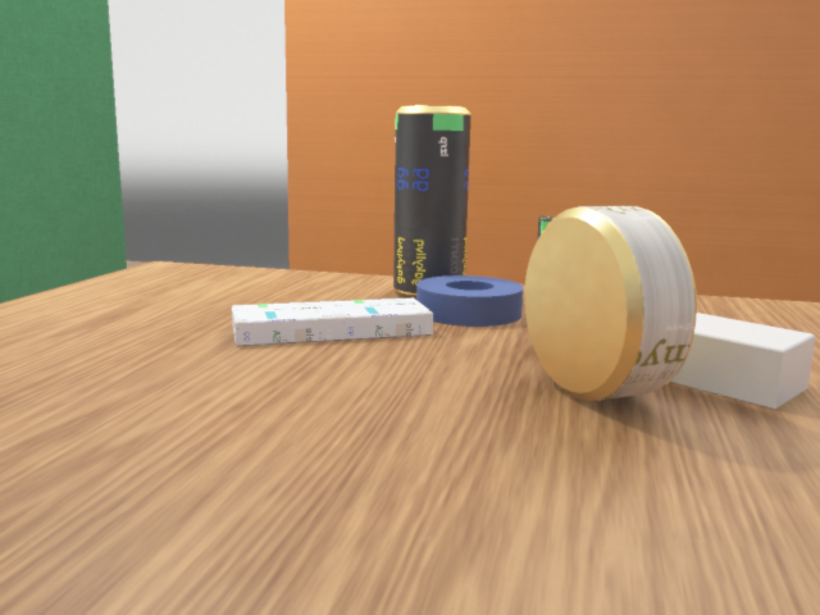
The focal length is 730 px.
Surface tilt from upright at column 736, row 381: 0°
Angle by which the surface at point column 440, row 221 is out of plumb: 0°
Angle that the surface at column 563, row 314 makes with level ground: 90°
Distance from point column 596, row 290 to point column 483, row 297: 5.9 inches
